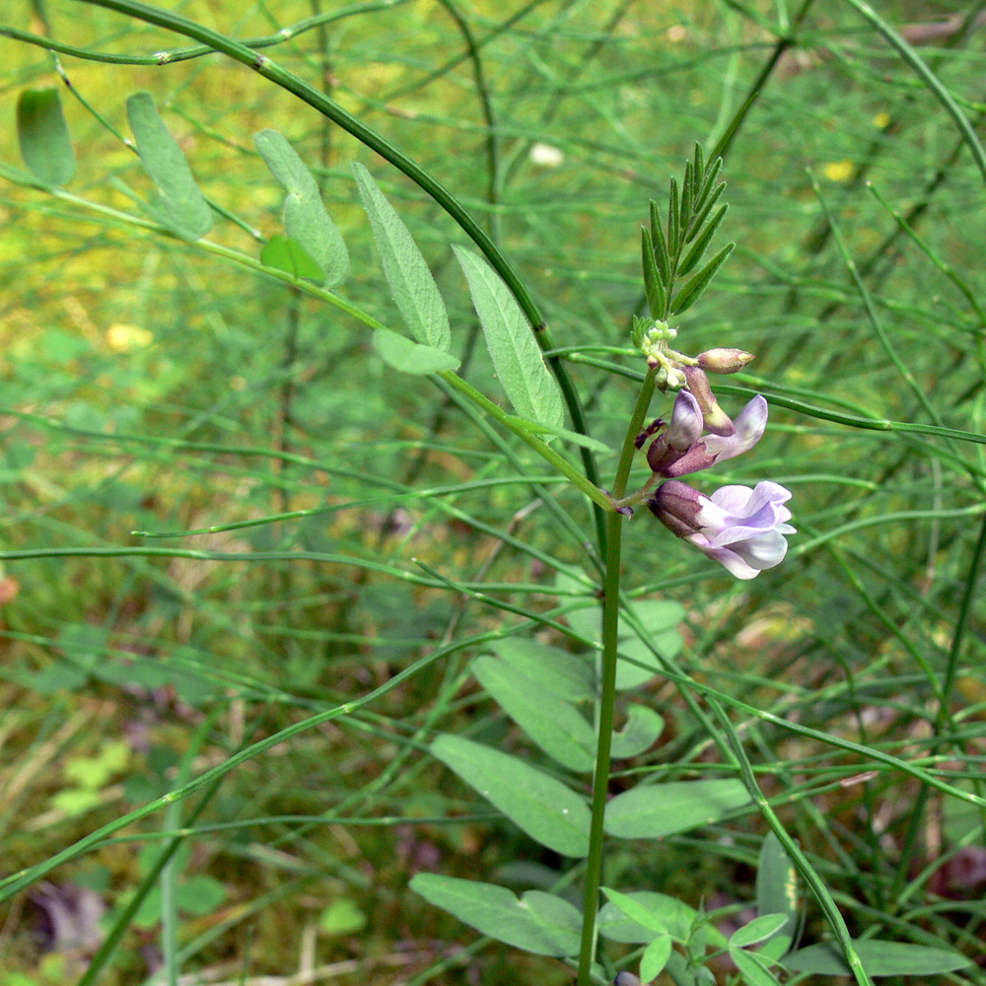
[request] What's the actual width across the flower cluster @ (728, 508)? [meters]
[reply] Around 0.013 meters across.
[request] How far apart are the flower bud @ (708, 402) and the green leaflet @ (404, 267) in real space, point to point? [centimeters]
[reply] I'd say 3.3 centimeters.
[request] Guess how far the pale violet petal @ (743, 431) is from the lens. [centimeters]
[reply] It's 13.1 centimeters away.
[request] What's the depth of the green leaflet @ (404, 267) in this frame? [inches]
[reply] Estimated at 5.1 inches.
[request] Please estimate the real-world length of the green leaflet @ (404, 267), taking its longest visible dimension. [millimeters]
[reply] I'd guess 20 millimeters.
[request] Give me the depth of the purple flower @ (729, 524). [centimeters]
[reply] It's about 12.8 centimeters away.
